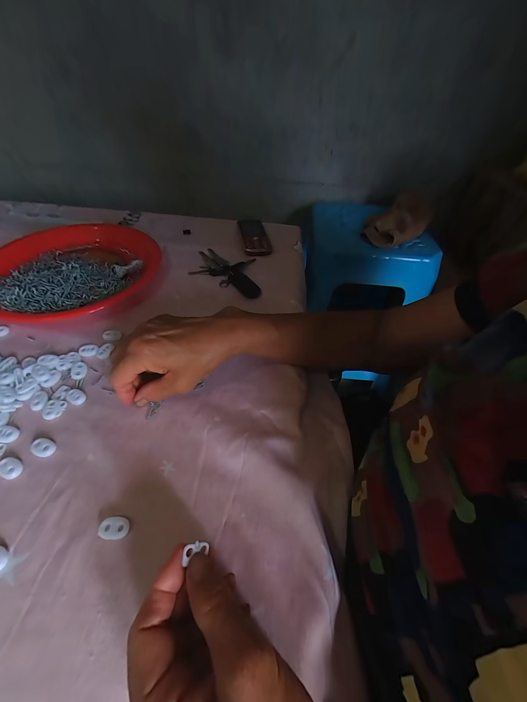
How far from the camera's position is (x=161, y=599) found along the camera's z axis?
15.5 centimetres

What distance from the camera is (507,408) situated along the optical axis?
16.6 cm

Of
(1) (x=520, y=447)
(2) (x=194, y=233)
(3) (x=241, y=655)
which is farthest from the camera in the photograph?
(2) (x=194, y=233)

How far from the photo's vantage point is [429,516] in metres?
0.168

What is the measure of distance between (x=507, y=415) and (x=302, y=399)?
0.178 meters

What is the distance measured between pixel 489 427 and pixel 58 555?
32.2 centimetres

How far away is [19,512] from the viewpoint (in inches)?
8.79

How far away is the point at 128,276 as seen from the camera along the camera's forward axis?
43.5 cm

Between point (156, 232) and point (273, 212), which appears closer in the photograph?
point (156, 232)

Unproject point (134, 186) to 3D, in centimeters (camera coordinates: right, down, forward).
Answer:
(-40.5, -51.7, 83.6)

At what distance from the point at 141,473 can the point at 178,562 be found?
0.323 ft

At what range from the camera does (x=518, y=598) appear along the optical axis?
12.3 centimetres

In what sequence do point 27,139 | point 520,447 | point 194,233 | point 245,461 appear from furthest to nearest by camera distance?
point 27,139 > point 194,233 > point 245,461 > point 520,447

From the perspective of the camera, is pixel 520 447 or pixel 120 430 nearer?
pixel 520 447

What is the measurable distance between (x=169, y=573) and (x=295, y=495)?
0.109 m

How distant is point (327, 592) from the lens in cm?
20.0

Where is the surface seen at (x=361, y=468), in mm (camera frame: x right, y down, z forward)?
(100, 119, 271)

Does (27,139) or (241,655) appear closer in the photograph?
(241,655)

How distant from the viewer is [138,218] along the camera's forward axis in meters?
0.571

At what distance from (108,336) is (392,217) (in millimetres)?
642

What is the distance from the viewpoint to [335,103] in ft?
2.104

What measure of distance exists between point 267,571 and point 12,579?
18.7 cm

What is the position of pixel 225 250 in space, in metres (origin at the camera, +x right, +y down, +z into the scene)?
(-0.074, -0.193, 0.511)
